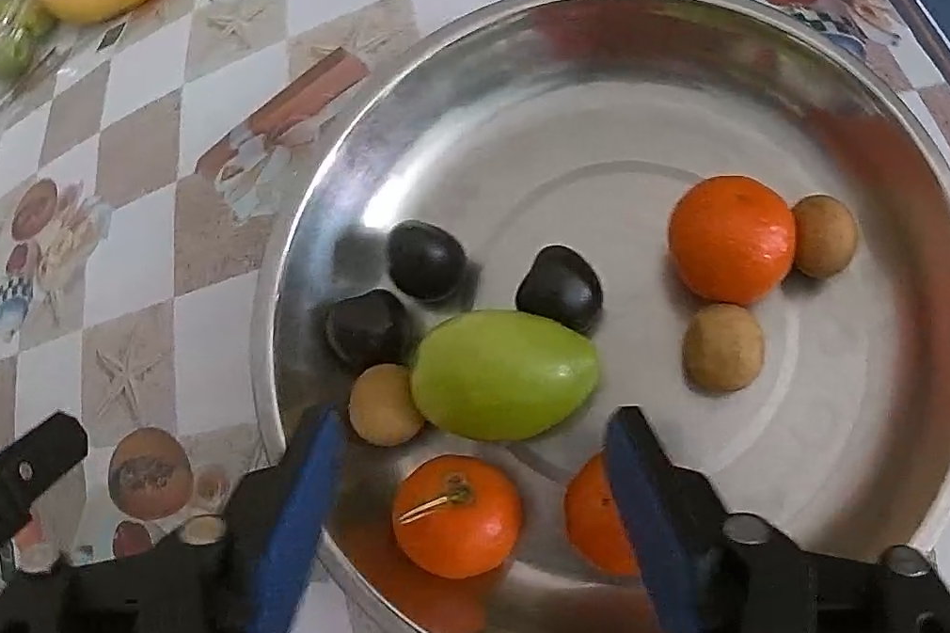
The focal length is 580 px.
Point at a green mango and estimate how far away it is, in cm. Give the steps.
Position in the image: (495, 373)
Edge pixels: (411, 375), (599, 375)
Apparent size = 599 - 411 = 188 px
True size ≈ 5.3 cm
Depth = focal length · true size / apparent size = 580 · 5.3 / 188 = 16.4 cm
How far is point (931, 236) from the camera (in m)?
0.141
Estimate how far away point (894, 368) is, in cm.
14.8
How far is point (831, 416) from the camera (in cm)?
15.5
